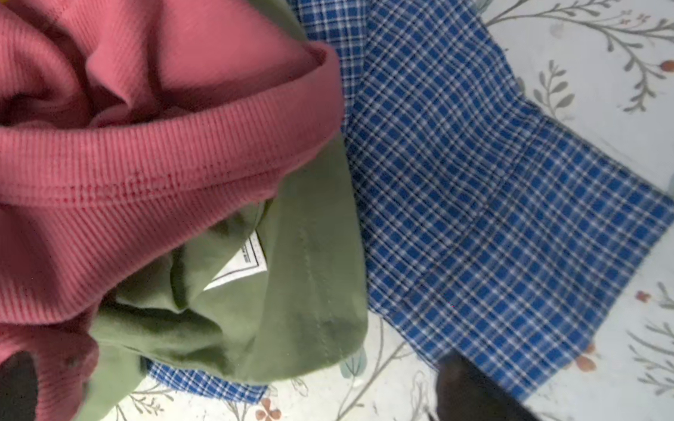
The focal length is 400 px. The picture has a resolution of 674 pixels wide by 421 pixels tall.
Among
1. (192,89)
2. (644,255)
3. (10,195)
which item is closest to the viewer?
(10,195)

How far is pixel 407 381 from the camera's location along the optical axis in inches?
7.72

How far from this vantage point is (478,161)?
180 millimetres

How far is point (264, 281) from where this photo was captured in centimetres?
17.9

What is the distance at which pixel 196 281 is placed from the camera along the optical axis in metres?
0.18

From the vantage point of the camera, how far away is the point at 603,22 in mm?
196

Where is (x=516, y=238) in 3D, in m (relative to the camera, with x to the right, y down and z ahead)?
(0.064, 0.008, 0.174)

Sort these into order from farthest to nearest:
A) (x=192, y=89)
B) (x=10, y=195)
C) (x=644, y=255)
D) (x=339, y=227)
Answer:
(x=644, y=255)
(x=339, y=227)
(x=192, y=89)
(x=10, y=195)

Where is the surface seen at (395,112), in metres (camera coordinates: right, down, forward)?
(0.022, -0.038, 0.168)

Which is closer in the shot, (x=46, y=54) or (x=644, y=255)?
(x=46, y=54)

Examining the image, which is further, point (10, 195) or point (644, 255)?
point (644, 255)

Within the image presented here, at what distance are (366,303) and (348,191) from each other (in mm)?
43

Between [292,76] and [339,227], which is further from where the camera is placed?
[339,227]

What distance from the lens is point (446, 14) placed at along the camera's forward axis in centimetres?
17.4

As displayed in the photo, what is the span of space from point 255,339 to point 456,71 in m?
0.13

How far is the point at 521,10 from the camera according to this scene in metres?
0.20

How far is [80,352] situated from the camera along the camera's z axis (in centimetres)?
11.3

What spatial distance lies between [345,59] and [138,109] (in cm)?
8.3

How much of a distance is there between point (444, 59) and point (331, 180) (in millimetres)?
69

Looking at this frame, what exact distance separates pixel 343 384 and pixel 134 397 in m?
0.12

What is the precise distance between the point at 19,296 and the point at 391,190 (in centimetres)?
12.9

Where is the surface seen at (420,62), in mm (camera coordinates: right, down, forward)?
(33, -57, 171)

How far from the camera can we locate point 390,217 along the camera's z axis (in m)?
0.17
